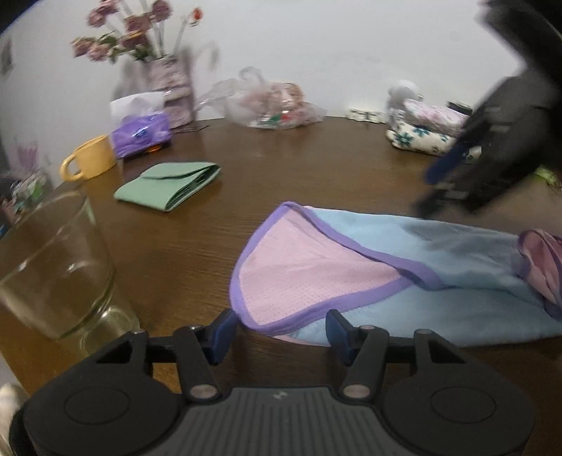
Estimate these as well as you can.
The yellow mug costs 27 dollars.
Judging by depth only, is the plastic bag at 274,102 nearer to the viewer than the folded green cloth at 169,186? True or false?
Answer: false
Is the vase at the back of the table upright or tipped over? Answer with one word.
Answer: Upright
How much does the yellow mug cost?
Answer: 27 dollars
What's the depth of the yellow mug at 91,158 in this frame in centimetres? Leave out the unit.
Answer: 42.8
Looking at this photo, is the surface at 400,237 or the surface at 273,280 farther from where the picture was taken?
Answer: surface at 400,237
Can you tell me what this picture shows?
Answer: A robot's black grippers are near a light blue and pink cloth with purple trim on a brown table, with a glass, a yellow mug, a vase of flowers and other items around it.
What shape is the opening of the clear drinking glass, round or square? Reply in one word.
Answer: Round
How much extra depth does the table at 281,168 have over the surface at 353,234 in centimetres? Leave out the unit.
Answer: 13.1
